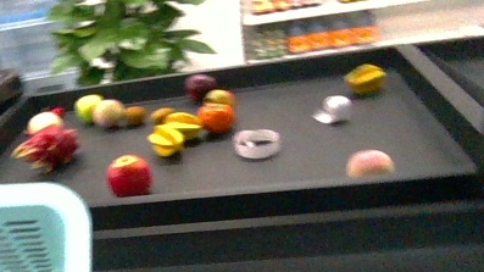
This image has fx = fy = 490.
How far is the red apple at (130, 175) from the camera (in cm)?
105.0
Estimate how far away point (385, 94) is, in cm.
129.6
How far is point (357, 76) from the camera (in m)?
1.299
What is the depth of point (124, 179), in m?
1.021
